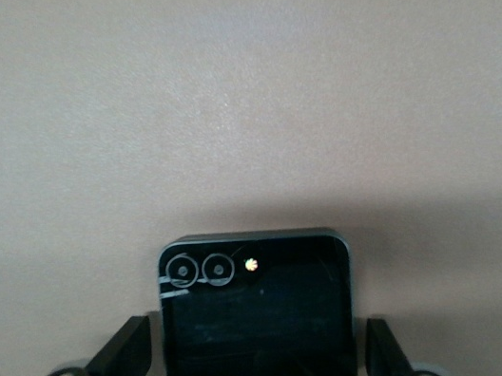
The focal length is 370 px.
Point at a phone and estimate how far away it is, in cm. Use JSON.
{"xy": [257, 310], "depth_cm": 13.3}
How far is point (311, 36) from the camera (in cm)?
14.4
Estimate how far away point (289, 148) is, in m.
0.146
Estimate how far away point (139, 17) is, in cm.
14.5
